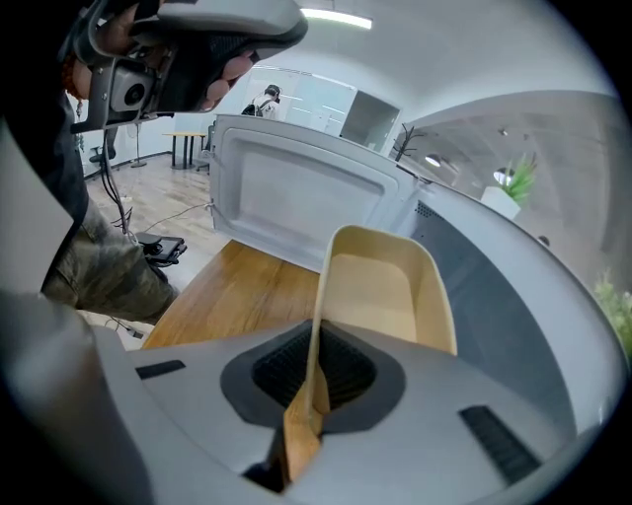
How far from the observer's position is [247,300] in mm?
232

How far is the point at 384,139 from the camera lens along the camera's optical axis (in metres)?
2.352

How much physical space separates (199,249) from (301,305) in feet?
4.654

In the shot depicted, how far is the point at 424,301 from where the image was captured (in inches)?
5.66

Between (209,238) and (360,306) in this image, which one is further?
(209,238)

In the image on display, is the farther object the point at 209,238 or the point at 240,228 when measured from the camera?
the point at 209,238

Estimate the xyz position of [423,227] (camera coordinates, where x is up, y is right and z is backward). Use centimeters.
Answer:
(3.8, 17.4, -21.7)

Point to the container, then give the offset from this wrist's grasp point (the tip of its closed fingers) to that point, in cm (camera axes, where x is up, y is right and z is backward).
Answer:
(380, 291), offset (0.7, 7.6, -4.9)

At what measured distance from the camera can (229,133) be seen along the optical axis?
0.610ft

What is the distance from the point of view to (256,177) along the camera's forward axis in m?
0.236

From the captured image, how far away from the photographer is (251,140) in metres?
0.191

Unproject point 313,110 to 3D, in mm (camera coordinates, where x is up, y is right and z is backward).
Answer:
(2650, -86, -2241)

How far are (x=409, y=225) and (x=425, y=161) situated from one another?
5361mm

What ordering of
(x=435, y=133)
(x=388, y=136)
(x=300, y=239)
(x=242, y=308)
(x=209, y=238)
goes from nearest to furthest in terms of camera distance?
(x=242, y=308) < (x=300, y=239) < (x=209, y=238) < (x=388, y=136) < (x=435, y=133)

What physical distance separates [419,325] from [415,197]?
17.4cm

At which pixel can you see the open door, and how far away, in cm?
(295, 202), 25.1 cm

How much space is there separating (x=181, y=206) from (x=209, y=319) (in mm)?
2165

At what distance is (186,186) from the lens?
1.822 metres

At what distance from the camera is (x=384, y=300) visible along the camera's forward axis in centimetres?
15.2
